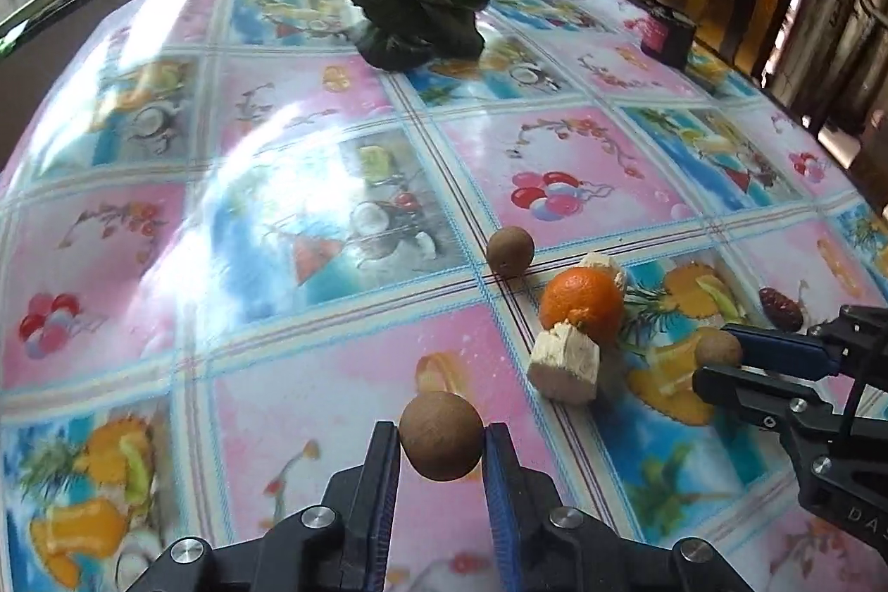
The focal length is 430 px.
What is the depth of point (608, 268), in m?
0.179
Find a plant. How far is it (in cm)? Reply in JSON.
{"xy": [417, 2], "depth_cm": 28.3}
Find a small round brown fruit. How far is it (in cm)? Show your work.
Pixel: (441, 426)
Edges: (441, 391), (441, 481)
Span in the image = 481 − 391 = 90 px
Physical span ≈ 2.4 cm
Distance = focal length × physical span / span in the image = 430 × 2.4 / 90 = 11.5 cm
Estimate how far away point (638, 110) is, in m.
0.290
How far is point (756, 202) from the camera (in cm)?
24.1
